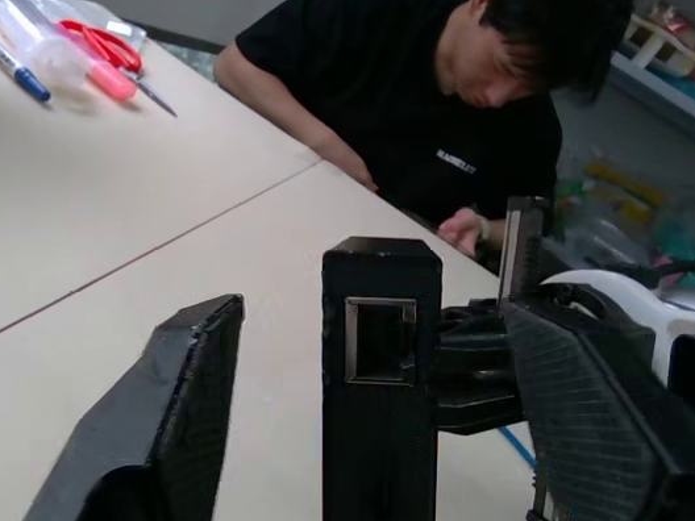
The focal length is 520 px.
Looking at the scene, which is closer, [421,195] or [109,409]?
[109,409]

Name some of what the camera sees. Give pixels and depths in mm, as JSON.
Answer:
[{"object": "small black box", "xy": [381, 401], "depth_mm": 104}]

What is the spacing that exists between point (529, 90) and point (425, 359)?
76.3cm

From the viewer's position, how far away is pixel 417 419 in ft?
0.341

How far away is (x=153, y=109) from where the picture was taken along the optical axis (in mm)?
494

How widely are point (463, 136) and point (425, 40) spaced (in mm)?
164

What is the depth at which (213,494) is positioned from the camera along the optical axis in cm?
8.2

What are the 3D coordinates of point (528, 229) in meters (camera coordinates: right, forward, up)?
(0.052, 0.151, 0.009)

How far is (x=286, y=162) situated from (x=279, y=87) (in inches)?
12.83

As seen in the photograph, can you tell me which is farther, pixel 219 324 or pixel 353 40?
pixel 353 40

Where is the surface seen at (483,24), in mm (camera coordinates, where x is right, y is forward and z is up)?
(194, 752, 338)

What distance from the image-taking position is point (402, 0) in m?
0.826

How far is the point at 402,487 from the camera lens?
0.341 feet

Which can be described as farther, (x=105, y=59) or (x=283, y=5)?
(x=283, y=5)

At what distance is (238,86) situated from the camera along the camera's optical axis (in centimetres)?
85.4

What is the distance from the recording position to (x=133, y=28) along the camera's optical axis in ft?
2.089

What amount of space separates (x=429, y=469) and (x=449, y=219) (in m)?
0.827

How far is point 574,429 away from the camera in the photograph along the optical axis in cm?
7.4
